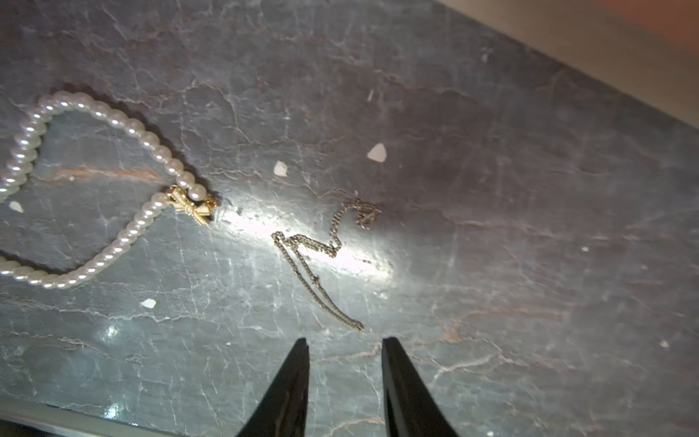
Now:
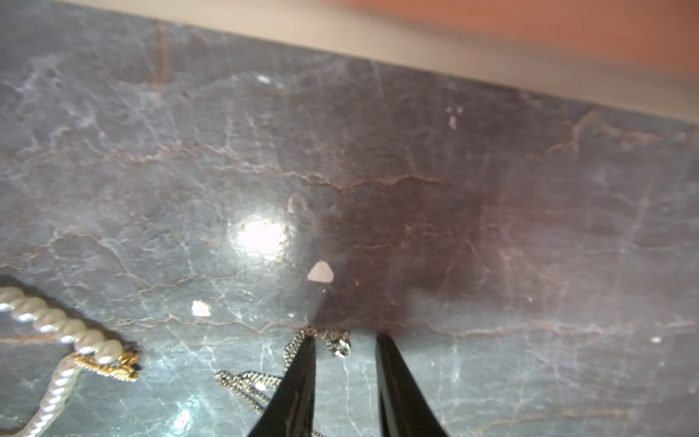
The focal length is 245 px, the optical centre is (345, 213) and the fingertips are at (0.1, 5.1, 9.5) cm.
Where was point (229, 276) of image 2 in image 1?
[312, 144]
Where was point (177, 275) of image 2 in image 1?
[273, 135]
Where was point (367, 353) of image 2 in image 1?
[393, 230]
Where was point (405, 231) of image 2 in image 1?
[441, 130]
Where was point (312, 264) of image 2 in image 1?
[373, 144]
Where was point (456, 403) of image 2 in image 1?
[447, 288]
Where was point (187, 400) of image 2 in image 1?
[239, 257]
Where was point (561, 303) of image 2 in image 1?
[529, 207]
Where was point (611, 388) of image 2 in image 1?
[553, 289]
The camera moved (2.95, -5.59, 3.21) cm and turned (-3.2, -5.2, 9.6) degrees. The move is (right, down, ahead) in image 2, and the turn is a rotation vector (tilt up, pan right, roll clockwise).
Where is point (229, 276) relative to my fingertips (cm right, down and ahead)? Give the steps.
In image 1: (312, 144)
Lens distortion: small
Corrected for the turn = (312, 144) rotated by (3.2, 5.2, -9.6) degrees = (322, 135)
Parallax in y = 135 - 276 = -141 px
Pixels from centre = 135 - 213 = -78 px
Depth = (focal length * move down - pixels from centre * move ahead) / parallax = (245 * (-5.59) - (-78) * 3.21) / (-141) = (-1369.55 - (-250.38)) / (-141) = -1119.17 / (-141) = 7.9 cm
Right of the camera ≈ -3.7 cm
Down from the camera ≈ 1.9 cm
Offset = (right, down, depth) - fingertips = (-3.7, 1.9, 7.9) - (0.1, 5.1, 9.5) = (-3.8, -3.2, -1.6) cm
Between the fingers? no
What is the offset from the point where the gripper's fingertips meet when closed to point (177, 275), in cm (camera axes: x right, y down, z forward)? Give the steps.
In image 1: (273, 135)
Lens distortion: small, but non-square pixels can throw off triangulation
Depth ≈ 8.6 cm
Right of the camera ≈ -5.9 cm
Down from the camera ≈ 2.0 cm
Offset = (right, down, depth) - fingertips = (-5.9, 2.0, 8.6) - (0.1, 5.1, 9.5) = (-6.0, -3.1, -0.9) cm
Between the fingers? no
